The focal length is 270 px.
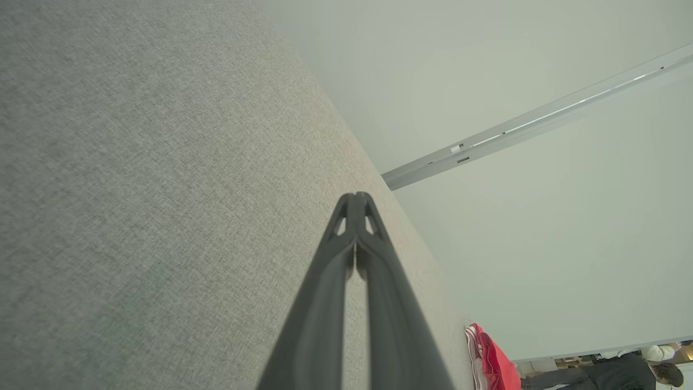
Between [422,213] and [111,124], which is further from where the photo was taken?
[422,213]

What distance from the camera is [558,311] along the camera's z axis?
104.5 cm

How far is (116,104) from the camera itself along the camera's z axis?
14.3 centimetres

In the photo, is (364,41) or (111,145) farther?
(364,41)

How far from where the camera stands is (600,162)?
27.05 inches

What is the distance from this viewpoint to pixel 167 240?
5.58 inches

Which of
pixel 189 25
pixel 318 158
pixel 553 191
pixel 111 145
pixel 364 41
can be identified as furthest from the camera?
pixel 553 191

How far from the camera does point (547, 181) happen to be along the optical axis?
75.1 centimetres

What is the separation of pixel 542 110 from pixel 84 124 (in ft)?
2.66

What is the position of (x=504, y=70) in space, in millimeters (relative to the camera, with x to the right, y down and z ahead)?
(366, -271, 604)

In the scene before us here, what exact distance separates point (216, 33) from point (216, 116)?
9.6cm

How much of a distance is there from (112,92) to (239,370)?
0.18 metres

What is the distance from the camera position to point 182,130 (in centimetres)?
17.1

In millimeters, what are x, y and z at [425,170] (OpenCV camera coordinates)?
(240, -48, 813)

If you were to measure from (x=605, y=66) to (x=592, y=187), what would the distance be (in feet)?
1.13

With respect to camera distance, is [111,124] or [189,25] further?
[189,25]

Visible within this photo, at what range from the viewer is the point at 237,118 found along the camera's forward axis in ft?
0.71

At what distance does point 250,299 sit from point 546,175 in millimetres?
859

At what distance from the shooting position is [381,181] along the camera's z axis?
1.513 ft

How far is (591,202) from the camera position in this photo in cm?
75.6

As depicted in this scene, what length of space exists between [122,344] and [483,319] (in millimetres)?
1376

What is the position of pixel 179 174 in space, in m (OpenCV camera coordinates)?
(-0.103, -0.007, 0.159)

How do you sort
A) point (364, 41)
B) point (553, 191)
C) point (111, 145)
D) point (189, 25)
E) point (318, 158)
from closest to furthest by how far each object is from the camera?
1. point (111, 145)
2. point (189, 25)
3. point (318, 158)
4. point (364, 41)
5. point (553, 191)
